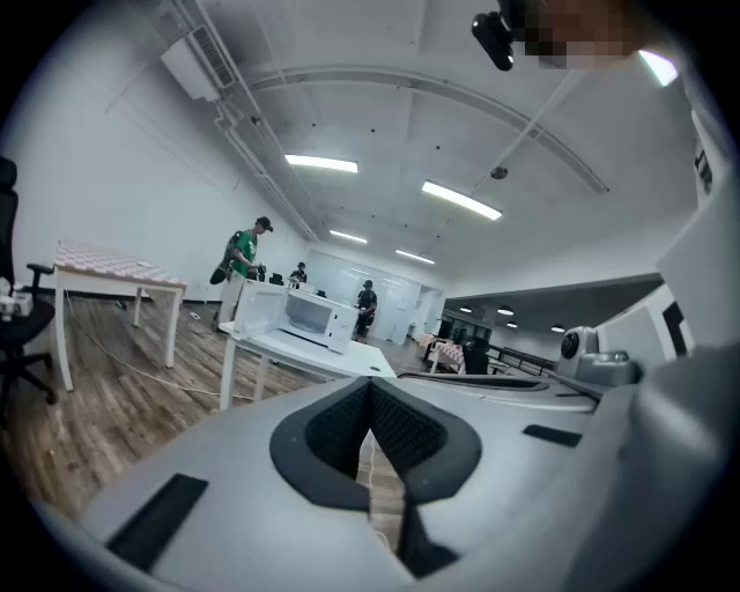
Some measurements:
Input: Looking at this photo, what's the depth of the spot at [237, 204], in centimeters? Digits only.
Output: 286.8
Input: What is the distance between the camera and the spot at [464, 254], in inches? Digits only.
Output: 209.1
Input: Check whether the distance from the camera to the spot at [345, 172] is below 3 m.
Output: No.
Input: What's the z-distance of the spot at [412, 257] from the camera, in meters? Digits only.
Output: 5.862
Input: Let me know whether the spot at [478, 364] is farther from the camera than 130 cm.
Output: Yes.
